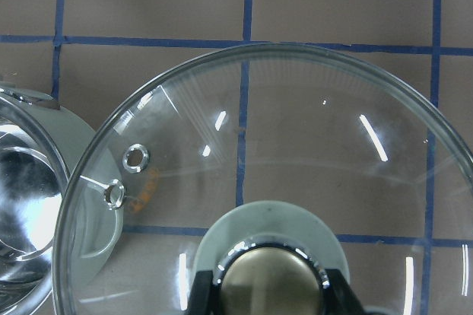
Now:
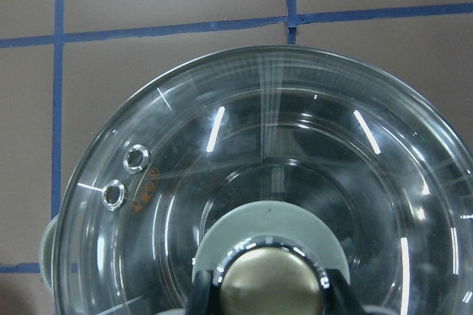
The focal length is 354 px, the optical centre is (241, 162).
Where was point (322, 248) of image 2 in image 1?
moved
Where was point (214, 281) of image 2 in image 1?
moved
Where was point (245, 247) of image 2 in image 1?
moved
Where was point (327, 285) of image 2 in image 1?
moved
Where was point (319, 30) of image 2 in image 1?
[77, 49]
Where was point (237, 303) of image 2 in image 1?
moved
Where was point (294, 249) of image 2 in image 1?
moved
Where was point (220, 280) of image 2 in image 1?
moved
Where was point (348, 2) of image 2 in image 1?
[100, 30]
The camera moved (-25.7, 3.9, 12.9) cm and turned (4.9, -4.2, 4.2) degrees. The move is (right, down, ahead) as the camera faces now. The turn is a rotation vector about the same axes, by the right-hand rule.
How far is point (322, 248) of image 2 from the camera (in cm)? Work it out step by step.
Match in image 1: it moved, so can't triangulate
Depth by eye ≈ 15.6 cm
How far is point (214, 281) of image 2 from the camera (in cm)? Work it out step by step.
Match in image 1: it moved, so can't triangulate
Depth by eye ≈ 14.0 cm
